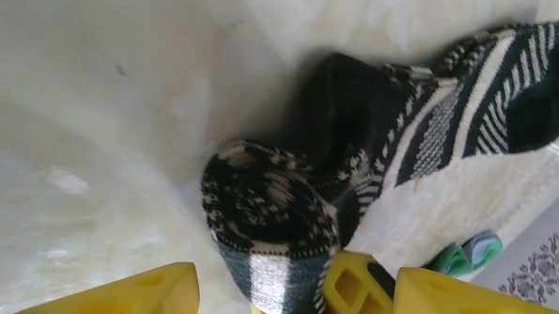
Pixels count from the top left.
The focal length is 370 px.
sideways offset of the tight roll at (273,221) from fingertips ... 0.7 centimetres to the left
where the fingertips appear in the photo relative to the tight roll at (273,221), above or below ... below
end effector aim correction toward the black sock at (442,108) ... 5.8 centimetres to the right, 2.1 centimetres up
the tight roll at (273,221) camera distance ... 10.4 centimetres
